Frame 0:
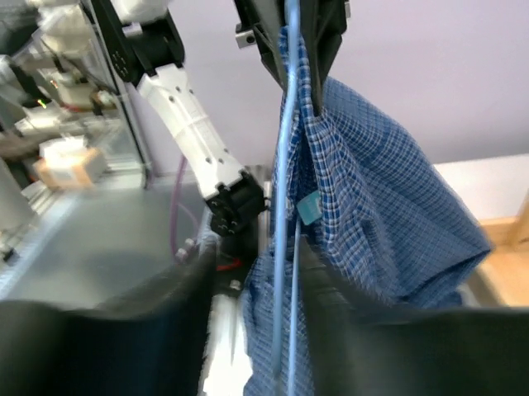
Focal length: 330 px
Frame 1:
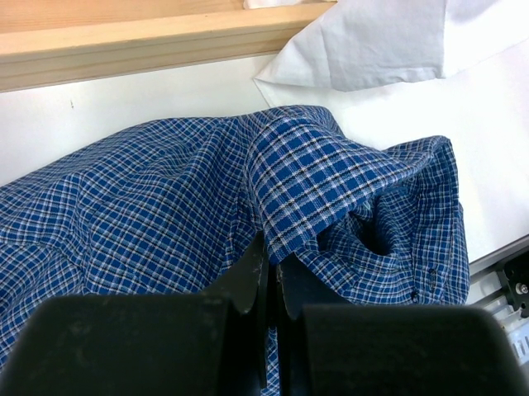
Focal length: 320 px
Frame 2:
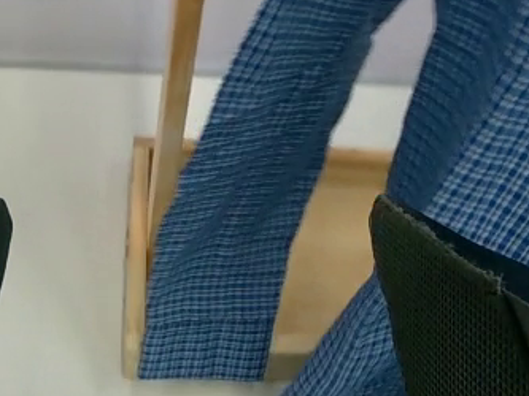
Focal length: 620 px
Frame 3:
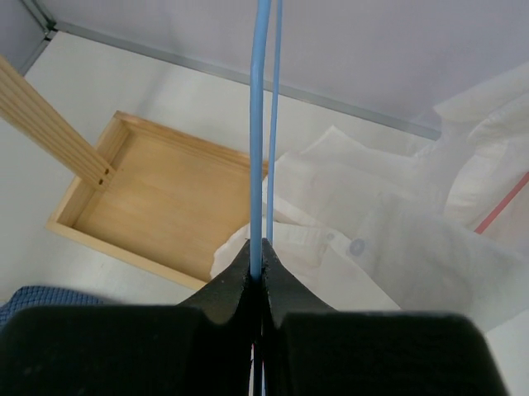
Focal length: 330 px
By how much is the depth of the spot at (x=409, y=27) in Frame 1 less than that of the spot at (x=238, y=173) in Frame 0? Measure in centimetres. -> 27.6cm.
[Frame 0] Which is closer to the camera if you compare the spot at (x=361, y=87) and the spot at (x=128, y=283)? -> The spot at (x=128, y=283).
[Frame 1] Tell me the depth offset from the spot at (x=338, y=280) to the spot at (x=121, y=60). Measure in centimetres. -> 7.3cm.
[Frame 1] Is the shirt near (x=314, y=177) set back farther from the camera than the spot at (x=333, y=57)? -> No.
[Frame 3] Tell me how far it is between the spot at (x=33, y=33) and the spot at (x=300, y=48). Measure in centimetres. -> 62.3cm.
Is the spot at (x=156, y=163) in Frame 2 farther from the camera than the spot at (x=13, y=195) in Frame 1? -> Yes.
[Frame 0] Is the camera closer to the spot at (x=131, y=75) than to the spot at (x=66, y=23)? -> Yes.
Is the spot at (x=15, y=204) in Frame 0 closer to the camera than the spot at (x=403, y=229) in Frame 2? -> No.
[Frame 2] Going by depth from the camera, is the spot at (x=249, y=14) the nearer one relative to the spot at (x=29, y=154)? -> No.
